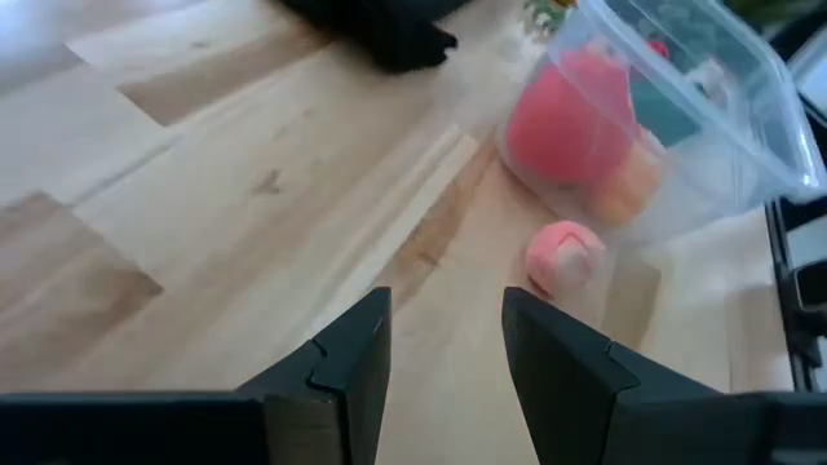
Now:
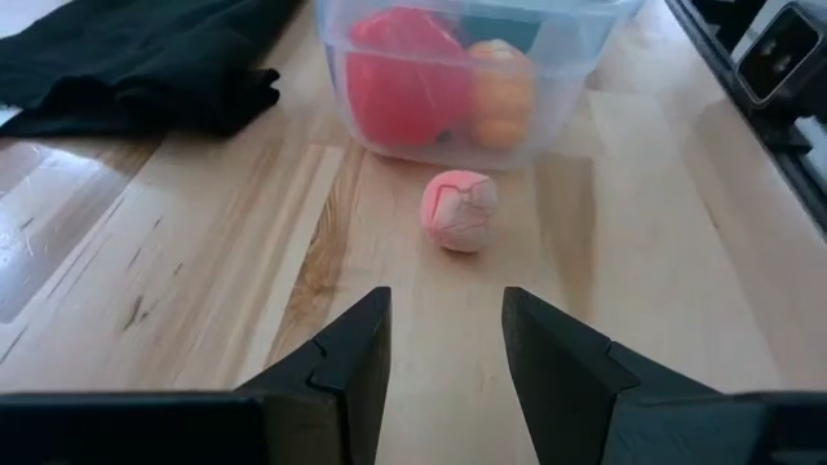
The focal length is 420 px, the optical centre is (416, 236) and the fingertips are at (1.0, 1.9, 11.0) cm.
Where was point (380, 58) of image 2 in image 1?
[574, 91]
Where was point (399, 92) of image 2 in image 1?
[568, 129]
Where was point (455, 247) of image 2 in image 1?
[546, 285]
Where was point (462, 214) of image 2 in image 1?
[573, 265]
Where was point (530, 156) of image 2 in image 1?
[622, 243]
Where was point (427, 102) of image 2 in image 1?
[585, 152]
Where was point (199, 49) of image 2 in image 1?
out of view
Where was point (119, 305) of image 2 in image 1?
[257, 168]
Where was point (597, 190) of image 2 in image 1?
[657, 302]
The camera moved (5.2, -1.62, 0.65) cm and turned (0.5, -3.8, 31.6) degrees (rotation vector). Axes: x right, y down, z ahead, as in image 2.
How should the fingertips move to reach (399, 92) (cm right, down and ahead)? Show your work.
In image 1: (568, 129)
Lens distortion: small
With the camera's turn undone = (568, 129) rotated by (-0.5, 3.8, -31.6) degrees = (518, 58)
Disparity in x = 518 − 399 = 119 px
Pixels from centre = 518 − 416 = 102 px
Depth = (focal length × move right − pixels from centre × move ahead) ÷ disparity = (420 × 5.2 − 102 × 0.65) ÷ 119 = (2184 − 66.3) ÷ 119 = 2117.7 ÷ 119 = 17.8 cm
Right of the camera = (x − centre x) × depth ÷ focal length = (399 − 416) × 17.8 ÷ 420 = -0.7 cm
Down from the camera = (y − centre y) × depth ÷ focal length = (92 − 236) × 17.8 ÷ 420 = -6.1 cm
From the fingertips = (right, down, depth) − fingertips = (-0.7, -6.1, 17.8) − (1.0, 1.9, 11.0) = (-1.7, -8.0, 6.8) cm
Between the fingers? no
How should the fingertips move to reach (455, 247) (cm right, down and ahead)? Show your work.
In image 1: (546, 285)
Lens distortion: small
With the camera's turn undone = (546, 285) rotated by (-0.5, 3.8, -31.6) degrees = (584, 205)
Disparity in x = 584 − 455 = 129 px
Pixels from centre = 584 − 416 = 168 px
Depth = (focal length × move right − pixels from centre × move ahead) ÷ disparity = (420 × 5.2 − 168 × 0.65) ÷ 129 = (2184 − 109.2) ÷ 129 = 2074.8 ÷ 129 = 16.1 cm
Right of the camera = (x − centre x) × depth ÷ focal length = (455 − 416) × 16.1 ÷ 420 = 1.5 cm
Down from the camera = (y − centre y) × depth ÷ focal length = (247 − 236) × 16.1 ÷ 420 = 0.4 cm
From the fingertips = (right, down, depth) − fingertips = (1.5, 0.4, 16.1) − (1.0, 1.9, 11.0) = (0.5, -1.5, 5.1) cm
Between the fingers? no
